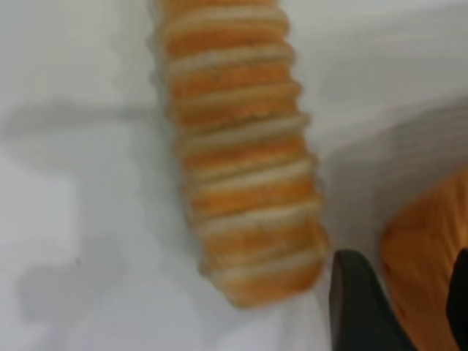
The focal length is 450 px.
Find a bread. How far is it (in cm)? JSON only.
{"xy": [256, 202], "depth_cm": 18.8}
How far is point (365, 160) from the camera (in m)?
0.247
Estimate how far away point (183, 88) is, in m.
0.191
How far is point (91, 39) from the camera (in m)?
0.208
